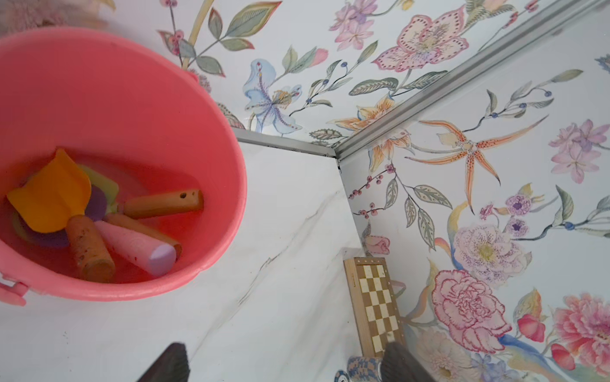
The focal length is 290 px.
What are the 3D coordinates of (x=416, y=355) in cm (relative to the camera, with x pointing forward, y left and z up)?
(69.1, -25.6, -35.7)

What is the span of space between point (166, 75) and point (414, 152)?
587 millimetres

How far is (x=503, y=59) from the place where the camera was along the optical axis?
0.59 m

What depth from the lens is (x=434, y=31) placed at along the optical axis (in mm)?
522

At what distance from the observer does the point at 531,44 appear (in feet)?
1.86

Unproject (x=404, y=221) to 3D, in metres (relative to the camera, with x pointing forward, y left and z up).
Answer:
(0.724, -0.239, -0.069)

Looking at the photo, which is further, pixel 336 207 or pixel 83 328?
pixel 336 207

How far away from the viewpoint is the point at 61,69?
0.758ft

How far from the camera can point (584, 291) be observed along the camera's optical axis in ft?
1.69

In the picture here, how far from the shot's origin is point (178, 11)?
0.35 metres

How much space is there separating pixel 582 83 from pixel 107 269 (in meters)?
0.73

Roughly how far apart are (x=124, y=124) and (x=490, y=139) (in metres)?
0.65

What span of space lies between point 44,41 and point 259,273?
0.37 metres

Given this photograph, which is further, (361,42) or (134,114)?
(361,42)

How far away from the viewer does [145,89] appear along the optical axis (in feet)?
0.94

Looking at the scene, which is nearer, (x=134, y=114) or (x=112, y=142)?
(x=134, y=114)

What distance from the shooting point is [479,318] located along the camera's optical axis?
612mm

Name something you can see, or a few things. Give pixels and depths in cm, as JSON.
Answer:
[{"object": "orange trowel", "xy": [51, 198], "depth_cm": 27.9}]
